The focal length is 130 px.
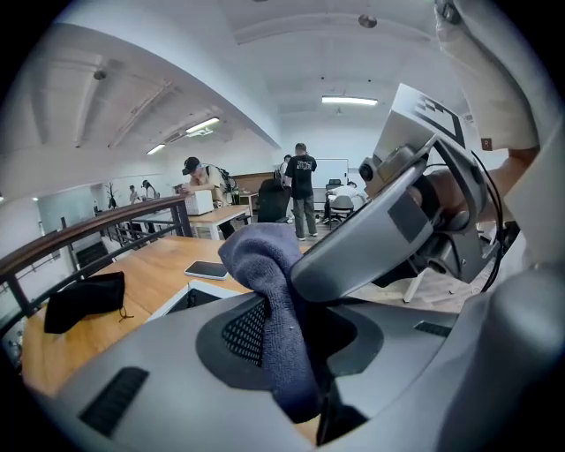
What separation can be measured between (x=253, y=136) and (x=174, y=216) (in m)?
3.94

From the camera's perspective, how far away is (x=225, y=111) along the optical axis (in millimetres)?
1437

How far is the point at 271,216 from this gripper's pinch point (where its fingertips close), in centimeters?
168.4

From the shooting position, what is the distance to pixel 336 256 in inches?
2.62

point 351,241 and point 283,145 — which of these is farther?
point 283,145

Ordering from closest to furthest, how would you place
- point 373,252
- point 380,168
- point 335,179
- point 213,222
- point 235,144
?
point 373,252, point 380,168, point 213,222, point 335,179, point 235,144

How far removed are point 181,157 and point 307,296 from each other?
21.735 feet

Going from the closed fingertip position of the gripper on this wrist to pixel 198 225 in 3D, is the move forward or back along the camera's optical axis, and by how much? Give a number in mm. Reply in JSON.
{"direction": "forward", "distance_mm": 1061}

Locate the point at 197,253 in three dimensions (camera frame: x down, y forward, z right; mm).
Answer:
(127, 524, -378)

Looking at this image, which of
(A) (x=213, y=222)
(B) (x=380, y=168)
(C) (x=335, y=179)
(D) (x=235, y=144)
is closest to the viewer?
(B) (x=380, y=168)

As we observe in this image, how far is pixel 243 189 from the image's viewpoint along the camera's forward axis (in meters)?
4.49

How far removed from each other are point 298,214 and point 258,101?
2.31 m

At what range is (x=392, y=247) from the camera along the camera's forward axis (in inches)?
2.25

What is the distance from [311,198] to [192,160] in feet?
6.23

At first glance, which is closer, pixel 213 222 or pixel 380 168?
pixel 380 168

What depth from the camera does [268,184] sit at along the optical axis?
1.77 metres

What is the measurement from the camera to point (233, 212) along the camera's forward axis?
1.52 meters

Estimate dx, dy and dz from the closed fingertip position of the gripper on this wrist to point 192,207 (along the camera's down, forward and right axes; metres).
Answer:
(-0.252, 1.174, -1.000)

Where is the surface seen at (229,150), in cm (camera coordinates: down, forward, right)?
(-257.2, 406.0, -182.4)

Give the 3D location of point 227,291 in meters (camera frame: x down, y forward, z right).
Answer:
(0.131, 0.234, -0.109)

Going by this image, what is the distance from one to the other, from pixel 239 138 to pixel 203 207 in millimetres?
3752

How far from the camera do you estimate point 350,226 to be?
66mm

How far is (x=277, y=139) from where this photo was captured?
324.3 cm

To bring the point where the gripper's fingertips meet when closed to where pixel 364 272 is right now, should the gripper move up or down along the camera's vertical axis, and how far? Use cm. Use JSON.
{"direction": "up", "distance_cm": 2.8}

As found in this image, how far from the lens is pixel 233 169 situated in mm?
4237

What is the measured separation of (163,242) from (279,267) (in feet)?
2.94

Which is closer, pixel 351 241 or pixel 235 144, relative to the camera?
pixel 351 241
